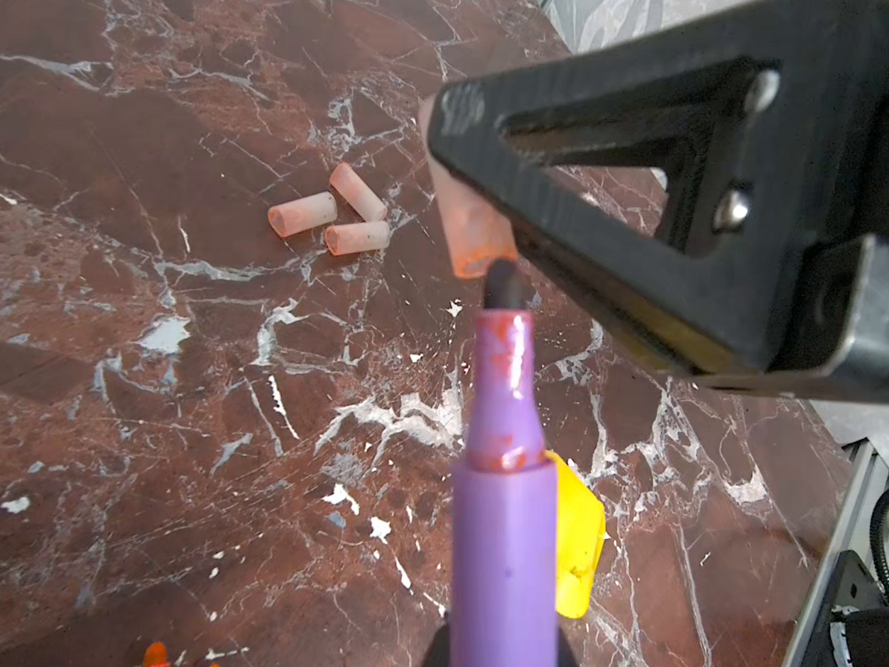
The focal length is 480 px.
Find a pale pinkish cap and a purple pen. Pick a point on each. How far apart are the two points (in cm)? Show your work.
Pale pinkish cap: at (304, 212), depth ≈ 26.8 cm
Purple pen: at (503, 621), depth ≈ 6.1 cm
Gap in the image plane ≈ 16.1 cm
Depth gap = 26.8 - 6.1 = 20.7 cm
Straight-line distance = sqrt(gap in the image plane^2 + depth gap^2) = sqrt(16.1^2 + 20.7^2) = 26.2 cm
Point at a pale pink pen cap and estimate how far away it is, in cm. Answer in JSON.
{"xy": [347, 182], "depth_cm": 29.6}
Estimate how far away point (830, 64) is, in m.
0.083
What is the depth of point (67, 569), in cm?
16.3
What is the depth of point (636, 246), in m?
0.091
